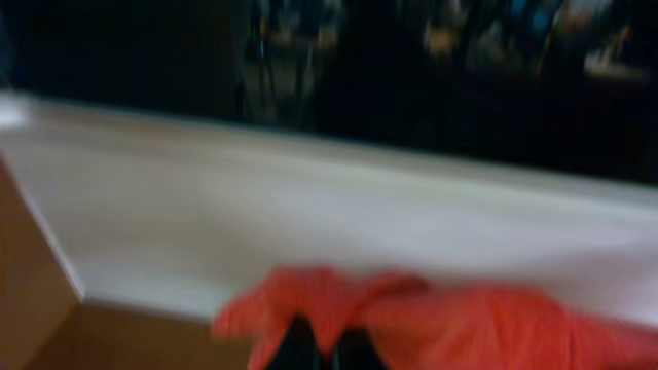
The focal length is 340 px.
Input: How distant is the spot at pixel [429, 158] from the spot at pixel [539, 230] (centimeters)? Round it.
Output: 17 centimeters
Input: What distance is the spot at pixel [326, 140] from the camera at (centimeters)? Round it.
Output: 45 centimeters
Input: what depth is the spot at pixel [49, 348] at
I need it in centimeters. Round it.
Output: 57 centimeters
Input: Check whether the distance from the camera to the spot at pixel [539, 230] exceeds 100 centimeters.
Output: No
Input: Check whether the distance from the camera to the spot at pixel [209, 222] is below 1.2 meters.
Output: Yes
